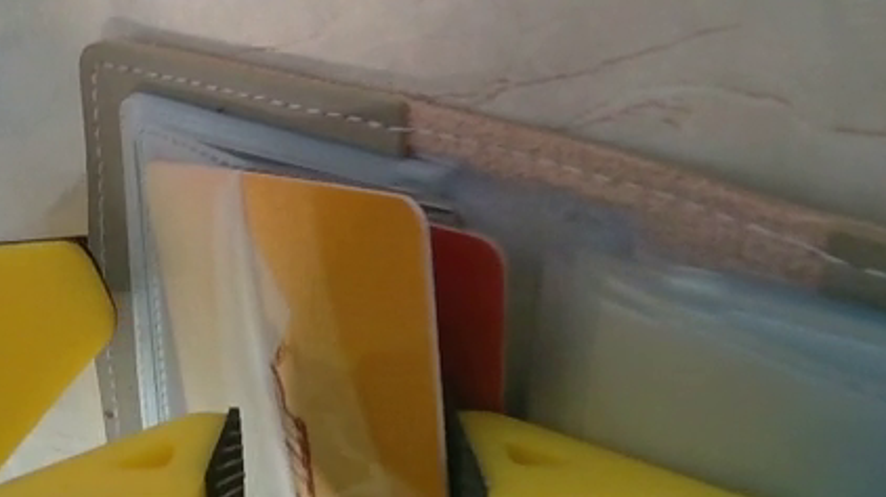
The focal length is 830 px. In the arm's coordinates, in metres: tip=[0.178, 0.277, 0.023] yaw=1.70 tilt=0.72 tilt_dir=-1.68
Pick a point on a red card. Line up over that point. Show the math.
Red card: pixel (475, 309)
Going straight down, the gripper lands at: (347, 447)
Offset right in the picture ~ 0.010 m
Offset up in the picture ~ 0.017 m
Picture right, in the arm's axes = (cos(yaw), sin(yaw)) = (cos(1.70), sin(1.70)) = (-0.129, 0.992)
Picture up, in the arm's axes = (-sin(yaw), cos(yaw)) = (-0.992, -0.129)
Move = offset right * picture right + offset up * picture up = 0.010 * (-0.129, 0.992) + 0.017 * (-0.992, -0.129) = (-0.018, 0.008) m
New position = tip + move = (0.178, 0.277) + (-0.018, 0.008) = (0.160, 0.285) m
Length of the move = sqrt((-0.018)**2 + 0.008**2) = 0.01970 m
Lined up before moving (within 0.02 m)? 0.01970 < 0.02, so yes
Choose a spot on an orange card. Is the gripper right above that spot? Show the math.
Orange card: pixel (336, 309)
Going straight down, the gripper lands at: (347, 447)
Offset right in the picture ~ -0.002 m
Offset up in the picture ~ 0.017 m
Picture right, in the arm's axes = (cos(yaw), sin(yaw)) = (cos(1.70), sin(1.70)) = (-0.129, 0.992)
Picture up, in the arm's axes = (-sin(yaw), cos(yaw)) = (-0.992, -0.129)
Move = offset right * picture right + offset up * picture up = -0.002 * (-0.129, 0.992) + 0.017 * (-0.992, -0.129) = (-0.017, -0.004) m
New position = tip + move = (0.178, 0.277) + (-0.017, -0.004) = (0.161, 0.273) m
Length of the move = sqrt((-0.017)**2 + (-0.004)**2) = 0.017 m
Lined up (within 0.02 m)? 0.017 < 0.02, so yes
